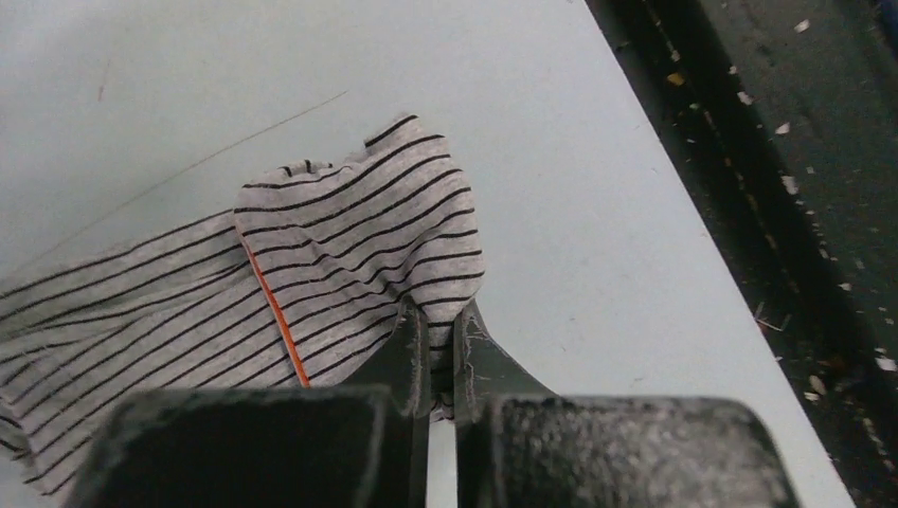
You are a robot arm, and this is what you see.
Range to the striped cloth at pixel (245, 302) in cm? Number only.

16.3

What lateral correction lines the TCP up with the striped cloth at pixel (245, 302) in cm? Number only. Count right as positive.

-7.3

